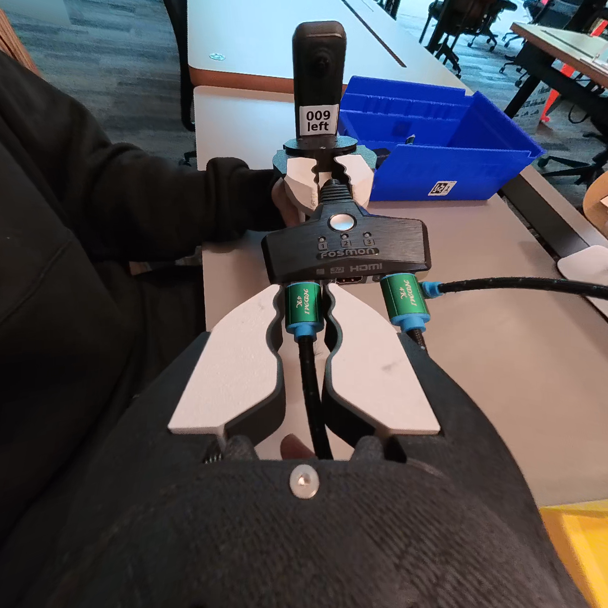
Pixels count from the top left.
> Find the depth of the green HDMI plug located at (302,306). Report lengths in cm.
13.0 cm
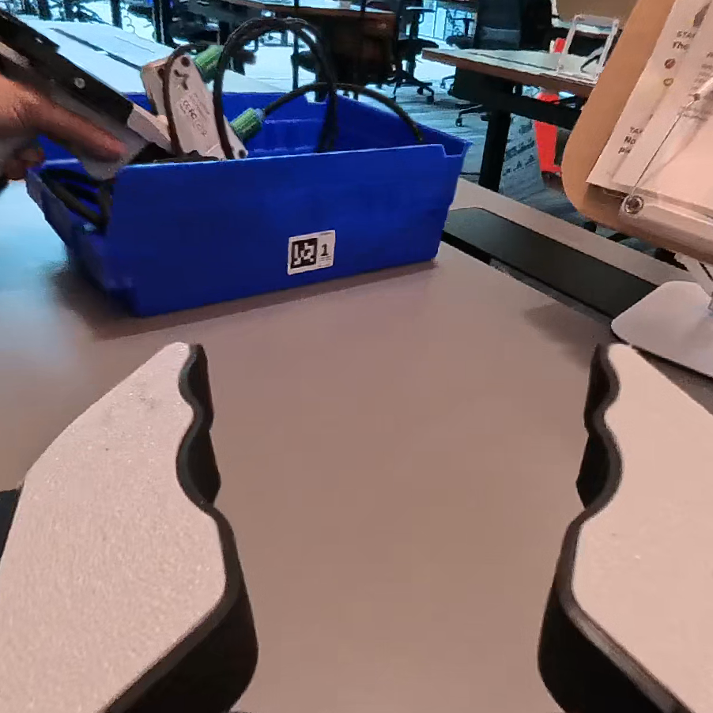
> Find the depth of the switch located at (186,101). Report lengths in cm.
48.0 cm
